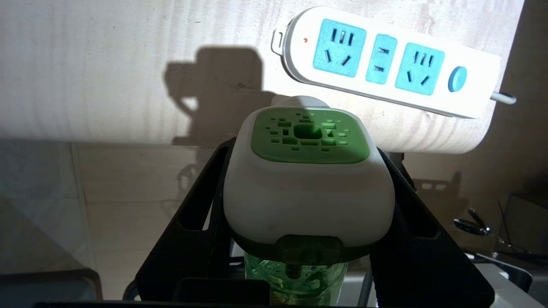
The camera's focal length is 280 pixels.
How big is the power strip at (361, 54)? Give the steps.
Real size: about 18.3 cm
Edges: (273, 35), (495, 85)
Apparent size = sqrt((495 - 273)^2 + (85 - 35)^2) = 228 px
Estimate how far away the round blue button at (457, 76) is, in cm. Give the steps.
Real size: about 1.9 cm
Edges: (453, 91), (461, 66)
Apparent size = sqrt((461 - 453)^2 + (91 - 66)^2) = 26 px
Distance = focal length * real size / apparent size = 280 * 1.9 / 26 = 20.5 cm
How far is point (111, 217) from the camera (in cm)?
105.1
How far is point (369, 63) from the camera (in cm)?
20.1
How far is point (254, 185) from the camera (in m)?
0.08
